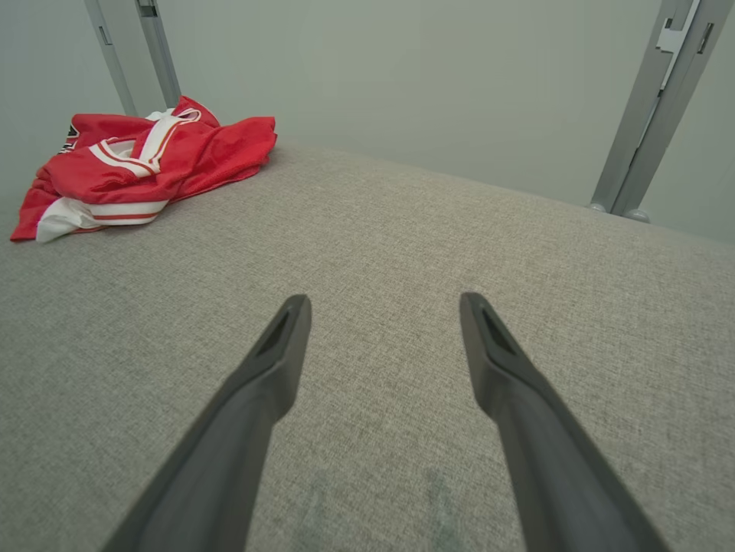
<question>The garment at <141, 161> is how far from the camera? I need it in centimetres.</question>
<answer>30.1 centimetres.</answer>
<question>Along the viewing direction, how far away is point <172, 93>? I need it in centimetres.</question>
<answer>81.7 centimetres.</answer>
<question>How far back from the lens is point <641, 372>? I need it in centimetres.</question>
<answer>17.7 centimetres.</answer>
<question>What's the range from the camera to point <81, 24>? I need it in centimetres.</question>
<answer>64.5 centimetres.</answer>
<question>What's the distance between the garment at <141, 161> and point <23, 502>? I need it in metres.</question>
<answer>0.246 metres.</answer>
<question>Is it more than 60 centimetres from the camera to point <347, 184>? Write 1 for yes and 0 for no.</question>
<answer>0</answer>
